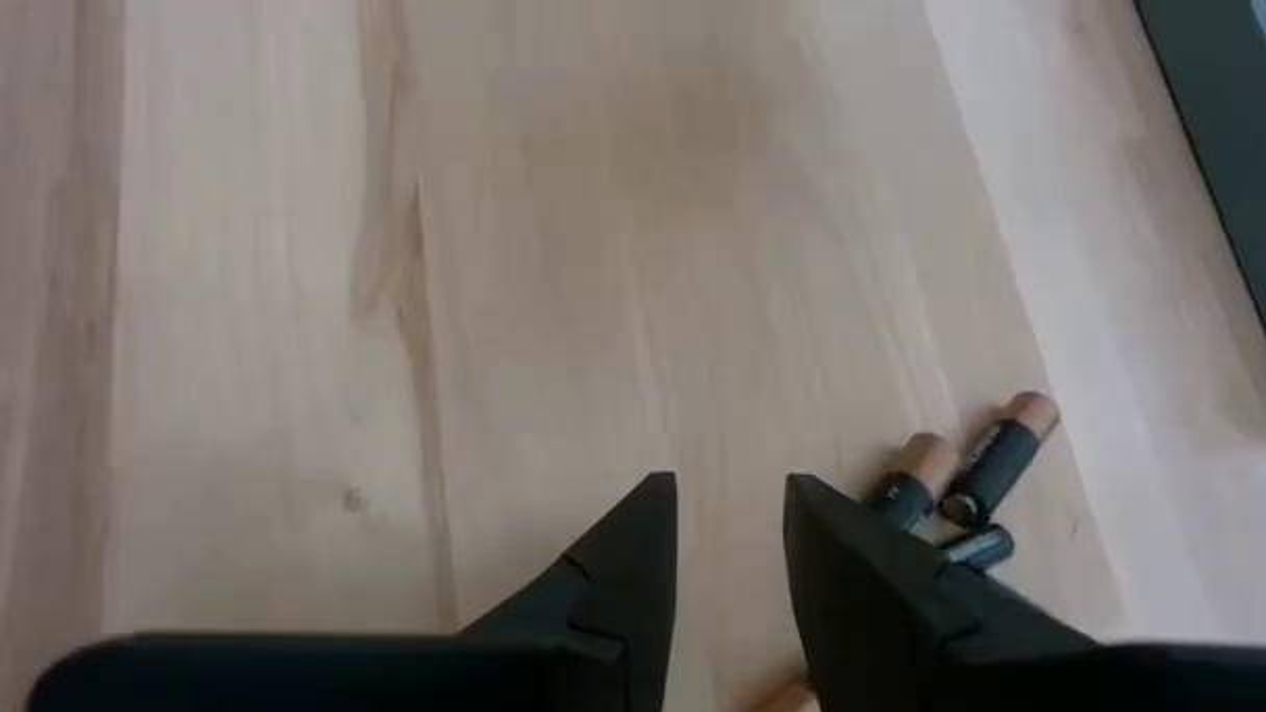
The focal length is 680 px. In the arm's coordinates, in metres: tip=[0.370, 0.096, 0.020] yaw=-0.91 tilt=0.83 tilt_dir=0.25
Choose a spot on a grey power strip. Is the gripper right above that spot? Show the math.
Grey power strip: pixel (1242, 48)
Where the gripper would land: (662, 523)
Error right in the picture: about 0.279 m
Error up in the picture: about 0.233 m
Picture right, in the arm's axes = (cos(yaw), sin(yaw)) = (cos(-0.91), sin(-0.91)) = (0.614, -0.790)
Picture up, in the arm's axes = (-sin(yaw), cos(yaw)) = (0.790, 0.614)
Move = error right * picture right + error up * picture up = 0.279 * (0.614, -0.790) + 0.233 * (0.790, 0.614) = (0.355, -0.077) m
Goal = tip + move = (0.370, 0.096) + (0.355, -0.077) = (0.725, 0.019) m
Distance to move = sqrt(0.355^2 + (-0.077)^2) = 0.363 m
Lined up (within 0.02 m)? 0.363 >= 0.02, so no
